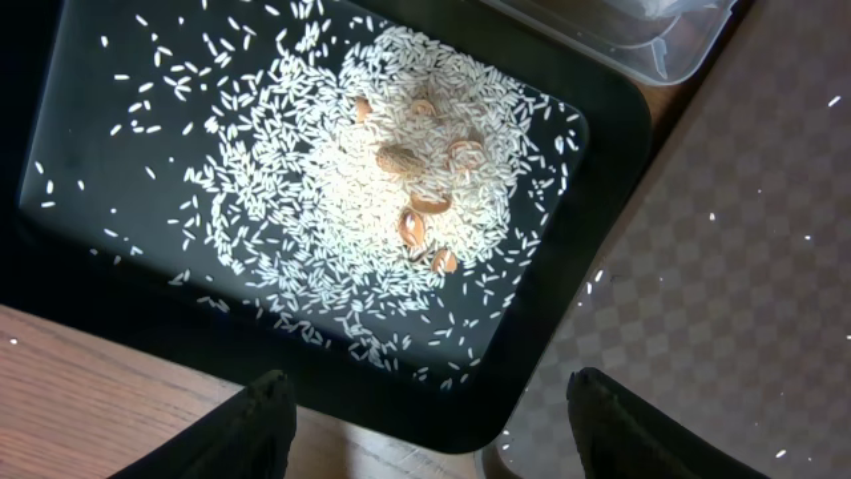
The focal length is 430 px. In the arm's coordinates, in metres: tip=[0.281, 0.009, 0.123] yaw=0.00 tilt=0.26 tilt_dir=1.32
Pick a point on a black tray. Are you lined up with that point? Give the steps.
Black tray: at (130, 314)
Spot straight below the gripper: (410, 256)
Gap right in the image ≈ -0.132 m
Gap up in the image ≈ -0.024 m
Image right, in the arm's axes = (cos(yaw), sin(yaw)) = (cos(0.00), sin(0.00)) = (1.000, 0.000)
Image up, in the arm's axes = (-sin(yaw), cos(yaw)) = (0.000, 1.000)
Move = gap right · image right + gap up · image up = -0.132 · (1.000, 0.000) + (-0.024) · (0.000, 1.000) = (-0.132, -0.024) m
Goal = tip + move = (0.281, 0.009) + (-0.132, -0.024) = (0.149, -0.015) m
Length of the move = √((-0.132)² + (-0.024)²) = 0.134 m
Lined up (within 0.02 m)? 0.134 ≥ 0.02, so no
